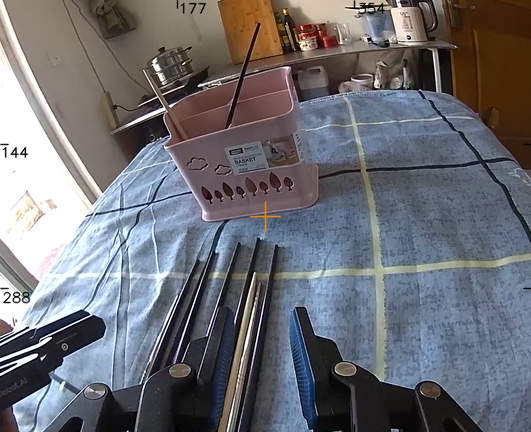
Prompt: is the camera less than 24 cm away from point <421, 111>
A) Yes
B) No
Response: B)

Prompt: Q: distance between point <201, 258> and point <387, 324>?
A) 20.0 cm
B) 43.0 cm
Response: A)

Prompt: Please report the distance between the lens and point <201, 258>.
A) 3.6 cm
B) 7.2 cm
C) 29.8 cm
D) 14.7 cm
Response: C)

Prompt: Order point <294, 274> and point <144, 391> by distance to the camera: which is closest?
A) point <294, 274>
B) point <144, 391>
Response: B)

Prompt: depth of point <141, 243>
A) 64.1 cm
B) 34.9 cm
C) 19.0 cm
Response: B)

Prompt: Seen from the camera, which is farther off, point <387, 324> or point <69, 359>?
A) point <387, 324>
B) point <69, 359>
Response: B)

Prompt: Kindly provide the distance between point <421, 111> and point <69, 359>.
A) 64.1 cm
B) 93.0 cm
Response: A)

